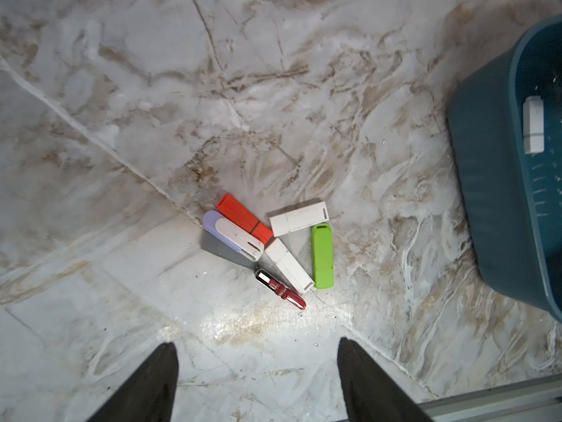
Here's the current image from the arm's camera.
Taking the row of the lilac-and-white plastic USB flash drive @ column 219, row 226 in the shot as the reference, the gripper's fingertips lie below it.
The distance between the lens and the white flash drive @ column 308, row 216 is 22 centimeters.
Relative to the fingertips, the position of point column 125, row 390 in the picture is lower.
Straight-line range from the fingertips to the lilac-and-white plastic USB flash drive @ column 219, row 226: 12 centimeters.
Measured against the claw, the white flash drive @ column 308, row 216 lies right.
